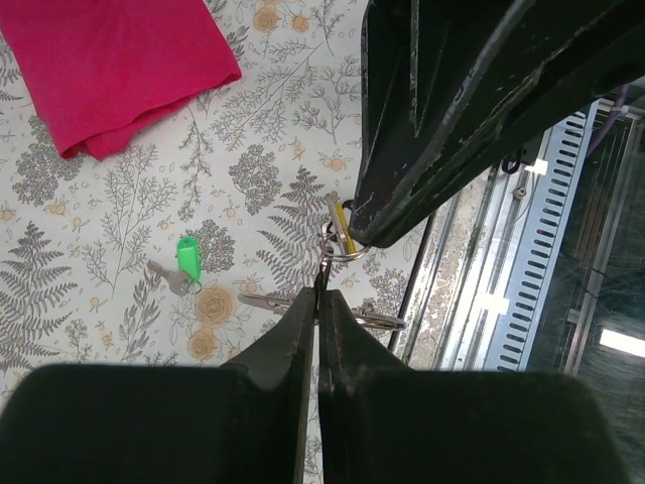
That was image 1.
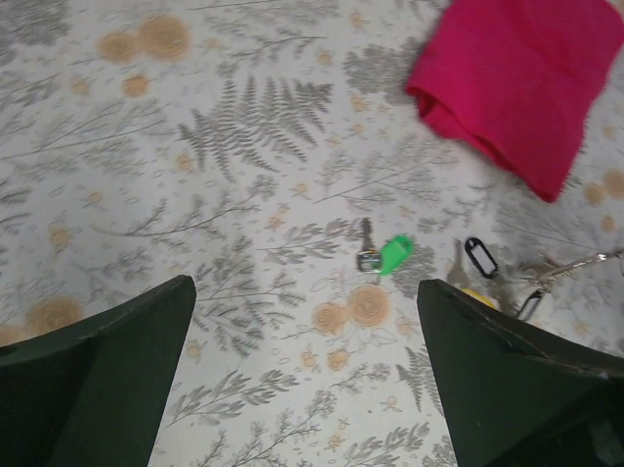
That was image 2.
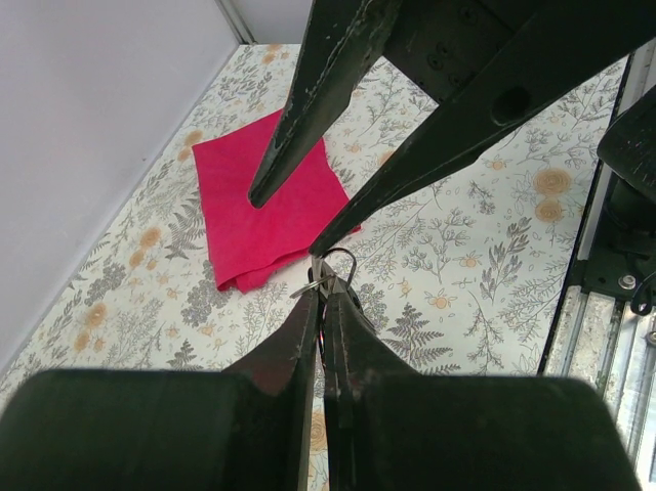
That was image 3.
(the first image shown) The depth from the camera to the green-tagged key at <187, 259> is 403 mm.
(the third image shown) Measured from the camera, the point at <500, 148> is 504 mm away.
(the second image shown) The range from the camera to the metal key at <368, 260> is 363 mm.
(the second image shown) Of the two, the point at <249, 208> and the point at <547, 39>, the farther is the point at <547, 39>.
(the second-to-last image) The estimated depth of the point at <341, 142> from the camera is 379 mm.
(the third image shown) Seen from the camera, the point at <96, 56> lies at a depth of 651 mm.
